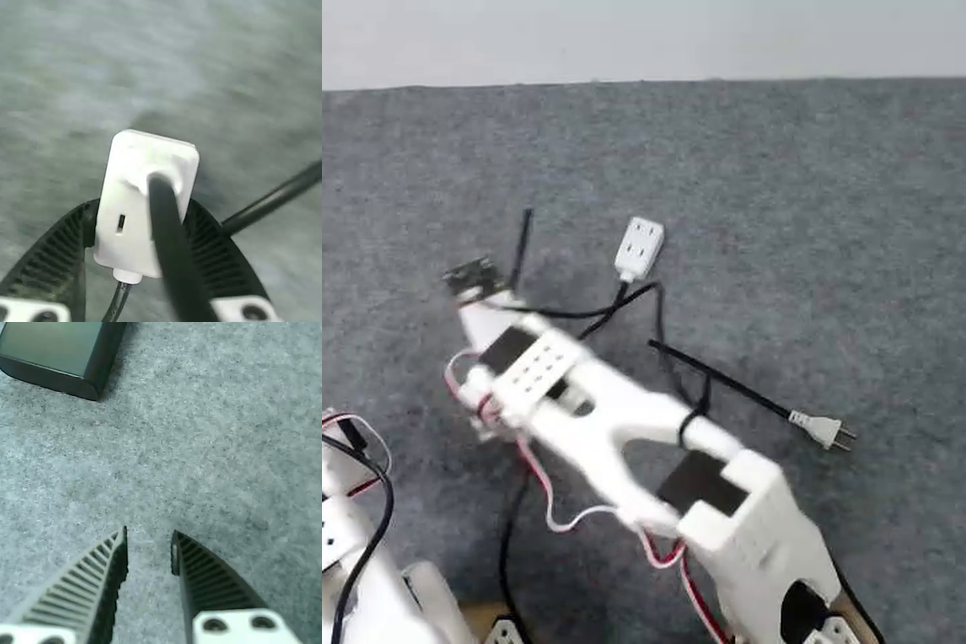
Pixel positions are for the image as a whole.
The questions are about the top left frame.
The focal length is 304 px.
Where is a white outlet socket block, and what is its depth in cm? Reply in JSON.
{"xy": [133, 194], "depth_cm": 11.1}
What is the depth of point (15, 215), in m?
0.15
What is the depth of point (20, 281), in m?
0.08
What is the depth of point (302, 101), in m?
0.13
